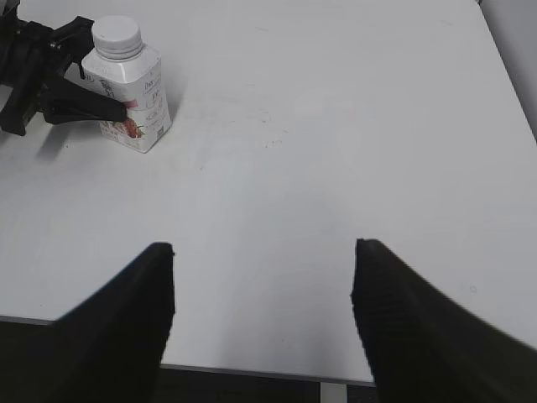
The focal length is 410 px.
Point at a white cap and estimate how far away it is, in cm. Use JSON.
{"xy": [116, 33], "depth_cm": 36.1}
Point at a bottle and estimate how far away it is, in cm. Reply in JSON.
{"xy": [122, 67], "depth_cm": 37.4}
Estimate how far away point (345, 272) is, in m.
0.379
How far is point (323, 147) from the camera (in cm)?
46.6
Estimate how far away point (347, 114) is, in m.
0.499
